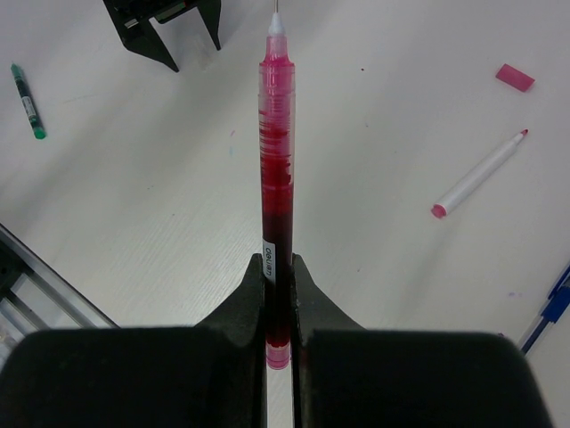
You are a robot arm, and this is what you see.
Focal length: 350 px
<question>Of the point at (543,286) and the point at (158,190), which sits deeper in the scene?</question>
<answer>In this photo, of the point at (543,286) and the point at (158,190), the more distant one is the point at (158,190).</answer>
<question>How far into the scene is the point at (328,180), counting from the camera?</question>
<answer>The distance between the camera and the point at (328,180) comes out to 0.330 m.</answer>
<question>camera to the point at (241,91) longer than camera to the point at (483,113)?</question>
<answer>Yes</answer>
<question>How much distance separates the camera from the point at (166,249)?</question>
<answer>The point at (166,249) appears at a camera distance of 0.341 m.</answer>
